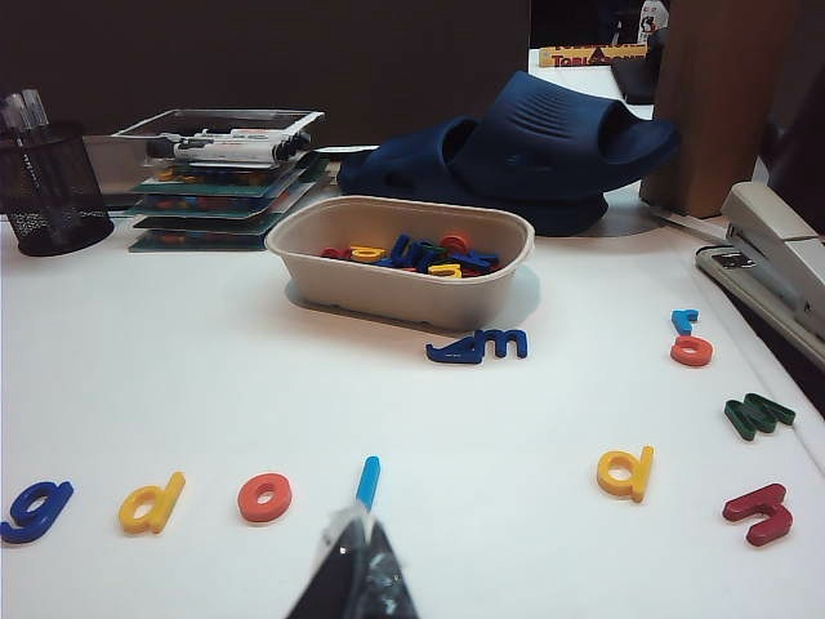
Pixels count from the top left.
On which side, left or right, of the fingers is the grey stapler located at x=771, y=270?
Confirmed: right.
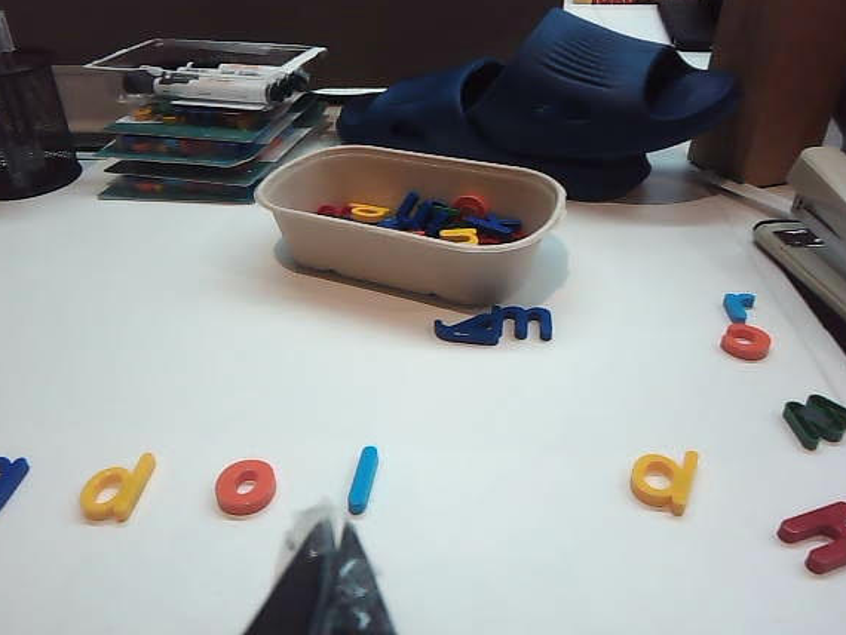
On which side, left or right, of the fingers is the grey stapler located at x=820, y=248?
Confirmed: right.
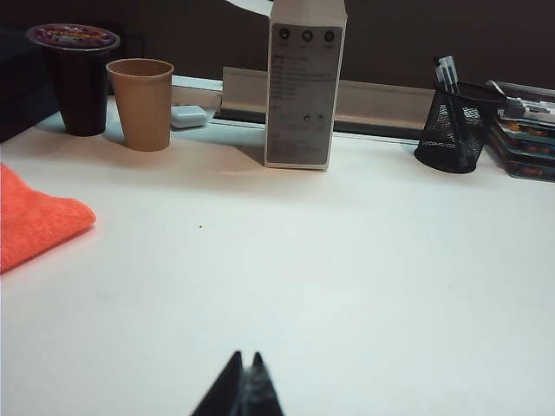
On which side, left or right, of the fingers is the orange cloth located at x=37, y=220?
Confirmed: left.
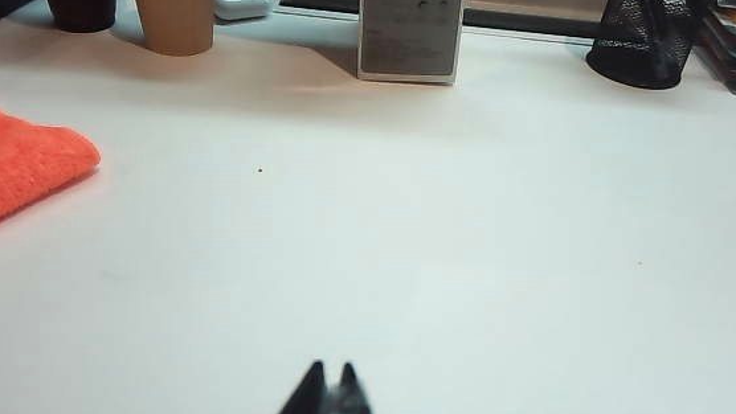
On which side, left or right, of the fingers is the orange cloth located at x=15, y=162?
Confirmed: left.
